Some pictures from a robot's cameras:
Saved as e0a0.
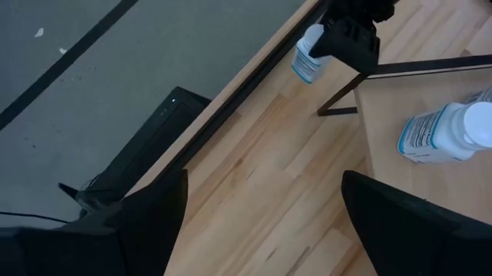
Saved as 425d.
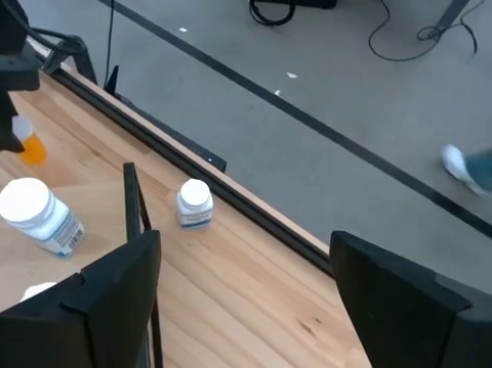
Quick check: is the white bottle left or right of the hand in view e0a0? right
